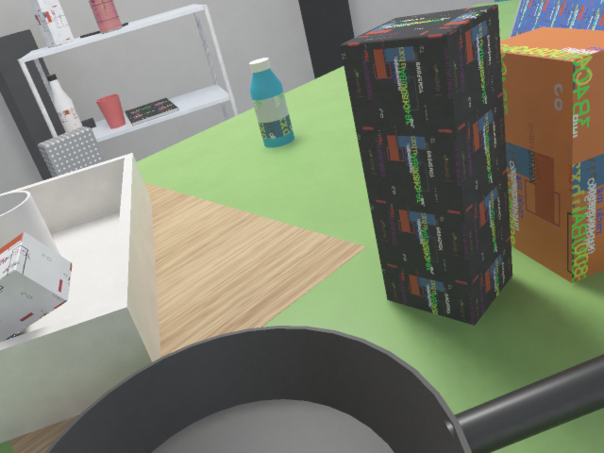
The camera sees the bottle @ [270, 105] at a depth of 805 mm.
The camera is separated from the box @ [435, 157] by 337 mm.
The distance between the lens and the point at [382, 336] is 398 mm.
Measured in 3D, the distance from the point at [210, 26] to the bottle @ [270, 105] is 1099 mm.
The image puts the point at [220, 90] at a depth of 2004 mm.
